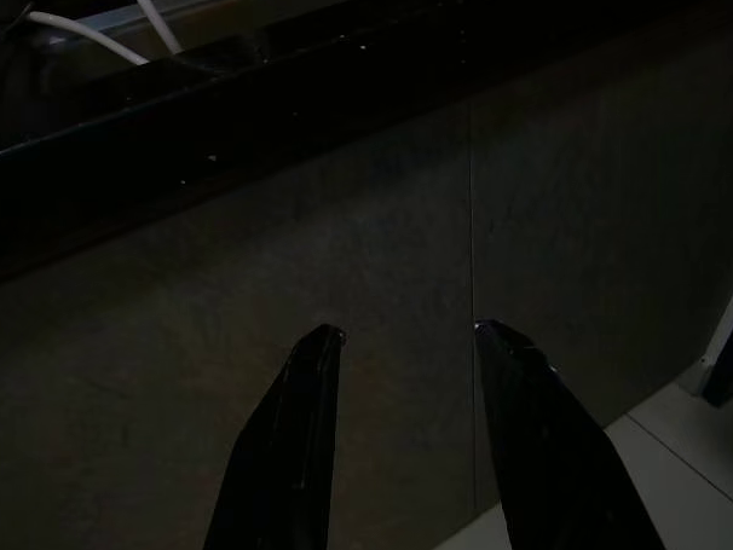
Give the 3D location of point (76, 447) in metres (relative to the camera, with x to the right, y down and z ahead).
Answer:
(-0.184, 0.110, 0.310)

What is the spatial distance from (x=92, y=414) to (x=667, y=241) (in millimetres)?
597

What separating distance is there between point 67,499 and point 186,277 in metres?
0.186

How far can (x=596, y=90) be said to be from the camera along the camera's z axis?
1.220 ft

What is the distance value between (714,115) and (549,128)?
0.764 ft

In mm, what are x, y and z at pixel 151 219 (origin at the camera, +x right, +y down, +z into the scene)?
(-111, -29, 254)

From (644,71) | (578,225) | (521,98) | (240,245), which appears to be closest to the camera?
(240,245)

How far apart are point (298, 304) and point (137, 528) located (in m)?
0.224

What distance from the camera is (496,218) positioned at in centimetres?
39.3

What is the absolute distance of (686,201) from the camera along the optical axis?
53.6cm

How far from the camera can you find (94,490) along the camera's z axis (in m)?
0.336

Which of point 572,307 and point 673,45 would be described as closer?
point 673,45

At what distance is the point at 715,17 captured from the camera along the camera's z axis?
395mm

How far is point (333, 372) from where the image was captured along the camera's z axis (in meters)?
0.095

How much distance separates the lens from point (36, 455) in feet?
0.981

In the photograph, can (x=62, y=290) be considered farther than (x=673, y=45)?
No

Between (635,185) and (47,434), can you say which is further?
(635,185)

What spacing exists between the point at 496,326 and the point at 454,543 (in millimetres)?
780

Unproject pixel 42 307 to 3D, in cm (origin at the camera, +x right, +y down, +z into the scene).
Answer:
(-16.7, 1.7, 25.2)

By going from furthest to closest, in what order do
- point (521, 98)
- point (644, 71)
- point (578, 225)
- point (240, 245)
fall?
point (578, 225), point (644, 71), point (521, 98), point (240, 245)

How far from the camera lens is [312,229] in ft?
1.009

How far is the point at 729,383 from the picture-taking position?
0.865 m

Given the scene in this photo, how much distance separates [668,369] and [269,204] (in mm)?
824
